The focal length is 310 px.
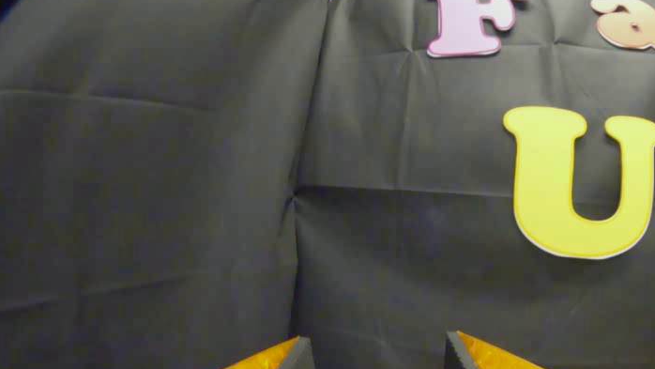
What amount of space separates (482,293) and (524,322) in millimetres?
125

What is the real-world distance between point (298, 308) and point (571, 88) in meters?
0.96

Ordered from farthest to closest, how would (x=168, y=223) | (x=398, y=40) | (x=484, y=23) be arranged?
(x=398, y=40) > (x=484, y=23) > (x=168, y=223)

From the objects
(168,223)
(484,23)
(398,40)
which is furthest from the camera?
(398,40)

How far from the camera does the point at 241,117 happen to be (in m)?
0.68

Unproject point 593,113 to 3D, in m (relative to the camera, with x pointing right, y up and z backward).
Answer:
(0.558, 0.198, -0.439)

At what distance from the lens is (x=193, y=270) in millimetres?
577

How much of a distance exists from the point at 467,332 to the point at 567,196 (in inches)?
15.72

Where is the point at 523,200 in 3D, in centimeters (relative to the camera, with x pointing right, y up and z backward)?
(39.0, -2.9, -50.7)

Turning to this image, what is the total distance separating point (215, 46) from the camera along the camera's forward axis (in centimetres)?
61.7

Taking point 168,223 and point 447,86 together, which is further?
point 447,86

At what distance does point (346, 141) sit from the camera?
766 mm

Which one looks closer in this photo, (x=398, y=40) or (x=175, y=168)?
(x=175, y=168)

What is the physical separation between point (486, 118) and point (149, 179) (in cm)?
72.0

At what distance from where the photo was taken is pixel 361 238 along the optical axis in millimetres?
701

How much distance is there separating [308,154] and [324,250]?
0.30m

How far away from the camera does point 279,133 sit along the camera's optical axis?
2.516 feet

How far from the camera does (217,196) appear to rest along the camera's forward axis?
63.5 cm

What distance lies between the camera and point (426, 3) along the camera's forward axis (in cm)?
71.7

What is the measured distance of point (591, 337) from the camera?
14.25 inches

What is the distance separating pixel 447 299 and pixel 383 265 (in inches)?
6.83

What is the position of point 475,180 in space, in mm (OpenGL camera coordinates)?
(309, 14, -575)

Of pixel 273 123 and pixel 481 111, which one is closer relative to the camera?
pixel 481 111
